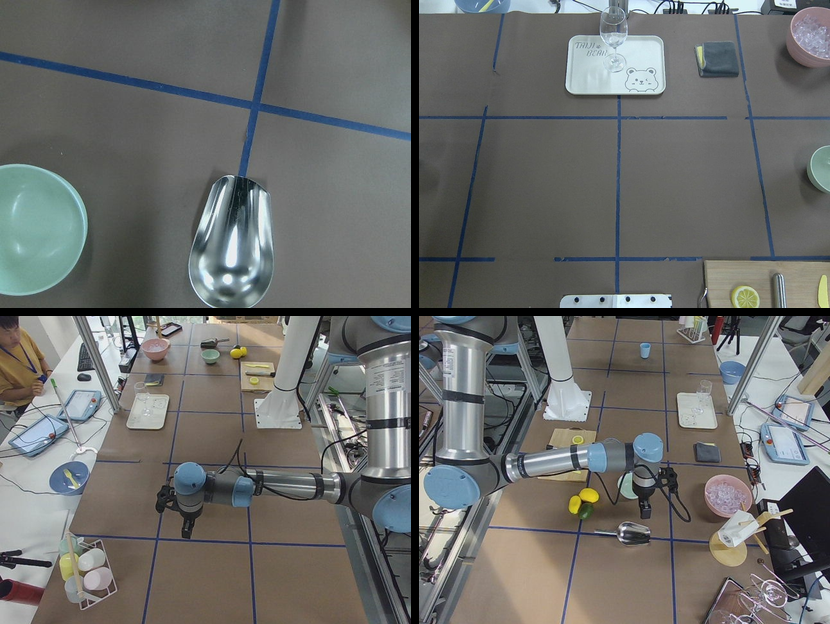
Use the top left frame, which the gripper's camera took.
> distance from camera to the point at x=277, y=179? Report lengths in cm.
Around 37.5 centimeters.
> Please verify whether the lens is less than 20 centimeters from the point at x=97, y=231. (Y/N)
N.
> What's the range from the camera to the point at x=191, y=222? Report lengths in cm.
Around 36.9 centimeters.
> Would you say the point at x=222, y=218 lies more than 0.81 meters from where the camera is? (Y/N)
N.
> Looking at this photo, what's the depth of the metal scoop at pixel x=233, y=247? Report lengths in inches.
Around 13.5 inches.
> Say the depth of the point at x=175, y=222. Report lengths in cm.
Around 36.8 centimeters.
